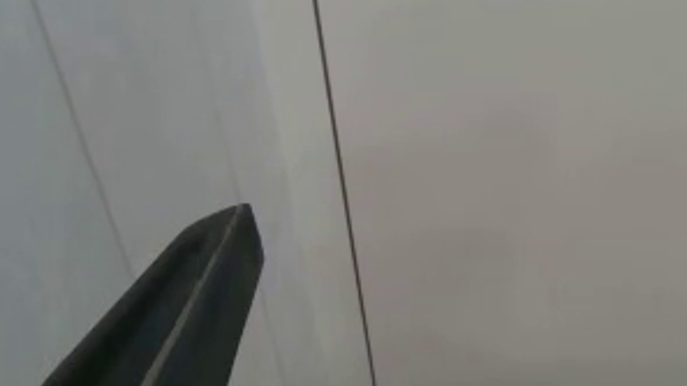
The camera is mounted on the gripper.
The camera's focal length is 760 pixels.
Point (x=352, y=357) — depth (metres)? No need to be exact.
Roughly 0.67 metres
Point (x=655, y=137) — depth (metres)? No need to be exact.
Roughly 0.55 metres
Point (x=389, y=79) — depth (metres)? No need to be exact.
Roughly 0.54 metres
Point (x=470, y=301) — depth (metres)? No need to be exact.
Roughly 0.64 metres
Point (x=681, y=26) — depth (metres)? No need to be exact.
Roughly 0.51 metres
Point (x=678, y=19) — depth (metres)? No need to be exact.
Roughly 0.51 metres
